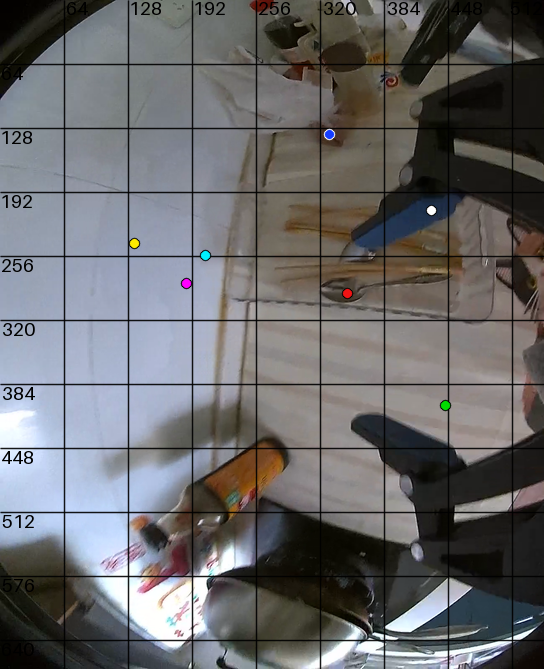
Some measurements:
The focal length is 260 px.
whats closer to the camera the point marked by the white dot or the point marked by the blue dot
point marked by the white dot

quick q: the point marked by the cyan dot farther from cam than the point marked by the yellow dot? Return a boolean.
true

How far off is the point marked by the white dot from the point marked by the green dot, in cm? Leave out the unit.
26.9

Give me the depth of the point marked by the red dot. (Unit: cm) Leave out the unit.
30.8

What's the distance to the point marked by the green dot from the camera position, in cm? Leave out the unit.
25.6

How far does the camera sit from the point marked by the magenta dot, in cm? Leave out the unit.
28.8

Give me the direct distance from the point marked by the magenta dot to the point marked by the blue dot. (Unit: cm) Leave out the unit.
28.8

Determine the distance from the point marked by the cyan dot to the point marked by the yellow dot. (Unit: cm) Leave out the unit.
10.6

